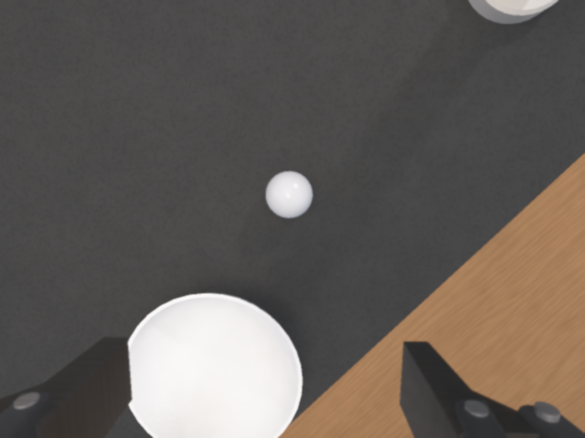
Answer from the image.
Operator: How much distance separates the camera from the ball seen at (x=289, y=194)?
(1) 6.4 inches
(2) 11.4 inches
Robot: 2
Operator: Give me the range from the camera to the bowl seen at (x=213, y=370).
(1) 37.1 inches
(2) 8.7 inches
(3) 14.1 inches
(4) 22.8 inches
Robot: 3
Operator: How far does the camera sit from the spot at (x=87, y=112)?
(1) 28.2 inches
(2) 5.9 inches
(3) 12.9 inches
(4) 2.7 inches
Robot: 3
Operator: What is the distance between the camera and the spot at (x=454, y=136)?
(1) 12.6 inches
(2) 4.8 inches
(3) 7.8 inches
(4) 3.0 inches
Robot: 1
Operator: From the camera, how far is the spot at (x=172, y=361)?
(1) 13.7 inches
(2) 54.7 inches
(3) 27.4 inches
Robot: 1
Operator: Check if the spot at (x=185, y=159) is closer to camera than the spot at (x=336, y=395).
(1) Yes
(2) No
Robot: 1
